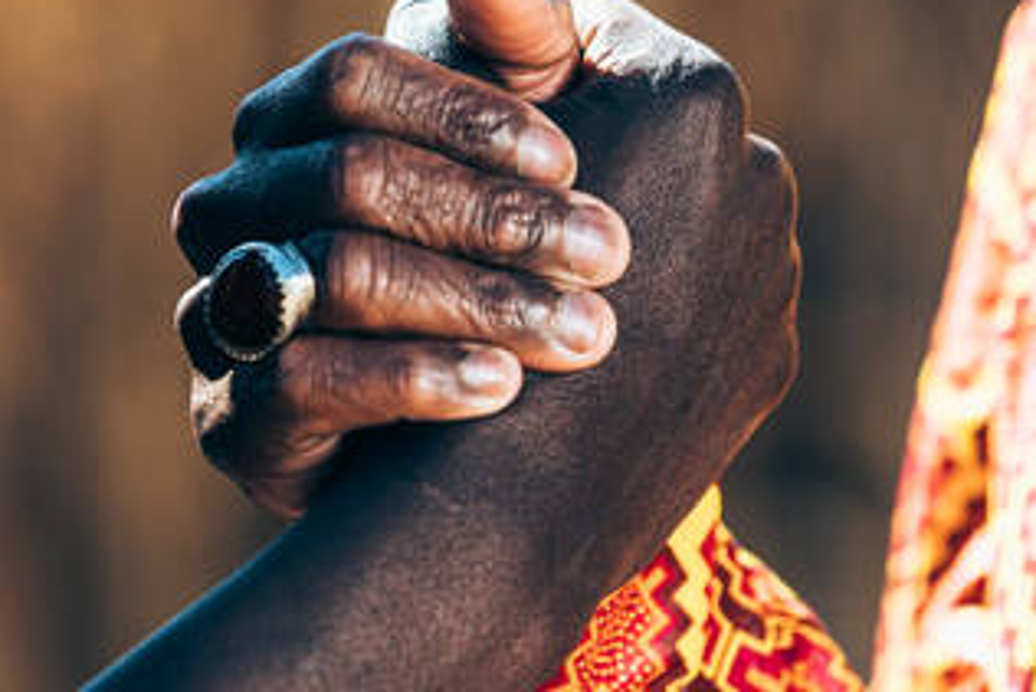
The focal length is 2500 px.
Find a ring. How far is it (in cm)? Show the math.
Pixel: (254, 303)
Opposite edges: (204, 368), (296, 247)
Size in the image = sqrt((296 - 204)^2 + (368 - 247)^2) = 152 px
Real size ≈ 2.4 cm
Depth = focal length * real size / size in the image = 2500 * 2.4 / 152 = 39.5 cm
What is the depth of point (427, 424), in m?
0.394
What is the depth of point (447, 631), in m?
0.377
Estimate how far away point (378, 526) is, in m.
0.381
